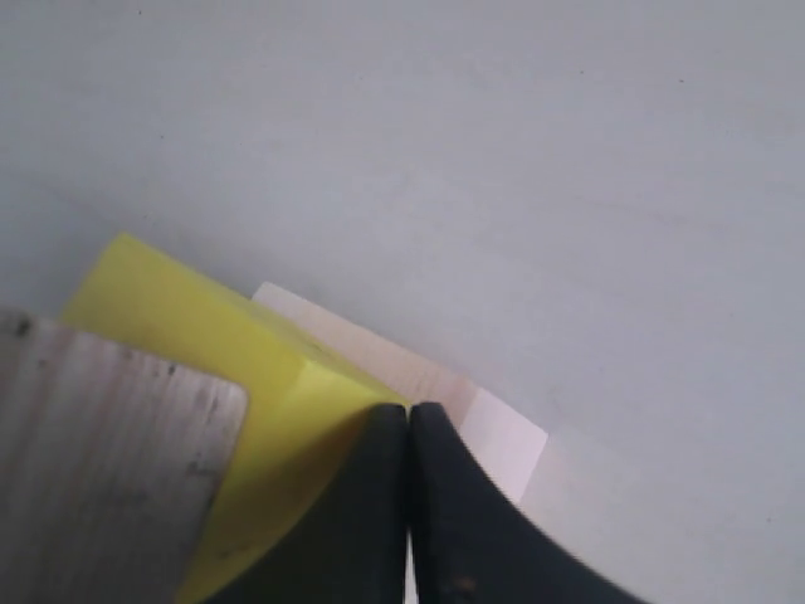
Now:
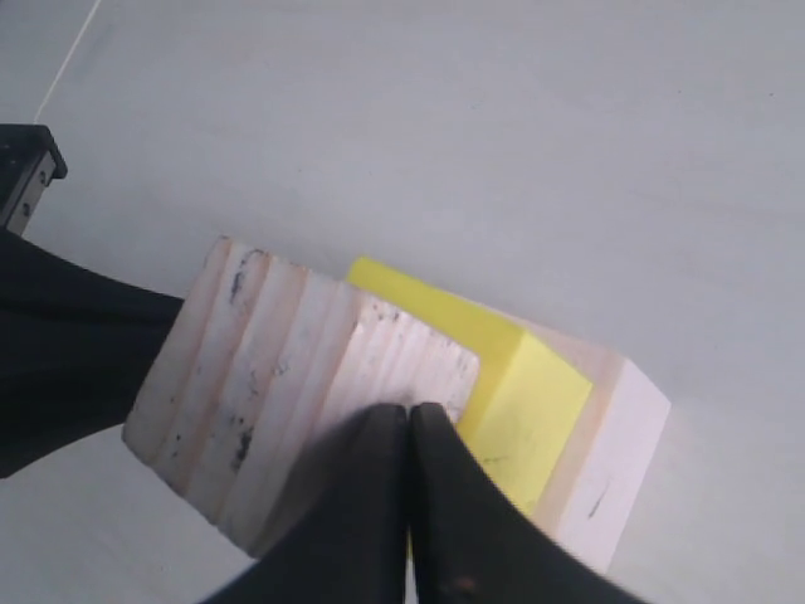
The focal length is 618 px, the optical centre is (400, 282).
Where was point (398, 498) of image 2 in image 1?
on the gripper
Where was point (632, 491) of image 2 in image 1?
hidden
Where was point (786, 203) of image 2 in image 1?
[686, 203]
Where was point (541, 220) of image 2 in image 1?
[420, 211]
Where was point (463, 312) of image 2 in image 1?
[232, 324]
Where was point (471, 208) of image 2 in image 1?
[344, 193]
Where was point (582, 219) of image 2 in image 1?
[465, 212]
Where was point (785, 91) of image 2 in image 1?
[692, 76]
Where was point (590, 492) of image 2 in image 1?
hidden
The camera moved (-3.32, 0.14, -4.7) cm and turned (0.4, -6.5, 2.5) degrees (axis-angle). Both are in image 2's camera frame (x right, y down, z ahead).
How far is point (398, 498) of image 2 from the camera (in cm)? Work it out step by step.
Same point in image 1: it moves with the camera, so can't triangulate
Depth: about 8.6 cm
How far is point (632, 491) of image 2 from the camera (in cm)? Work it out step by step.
Same point in image 1: hidden, so can't triangulate
Depth: about 24.0 cm
